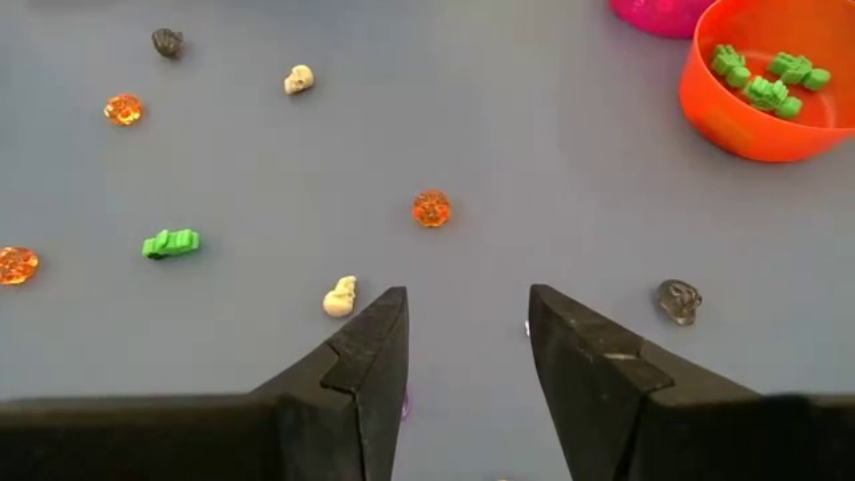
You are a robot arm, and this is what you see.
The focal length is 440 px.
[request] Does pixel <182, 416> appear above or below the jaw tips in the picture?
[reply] below
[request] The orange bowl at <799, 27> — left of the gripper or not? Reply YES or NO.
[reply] NO
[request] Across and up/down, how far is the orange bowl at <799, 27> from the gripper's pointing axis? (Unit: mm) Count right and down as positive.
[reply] 238, -87
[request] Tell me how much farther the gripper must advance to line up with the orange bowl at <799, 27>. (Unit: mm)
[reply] 223
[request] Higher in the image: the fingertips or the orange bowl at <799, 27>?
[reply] the orange bowl at <799, 27>
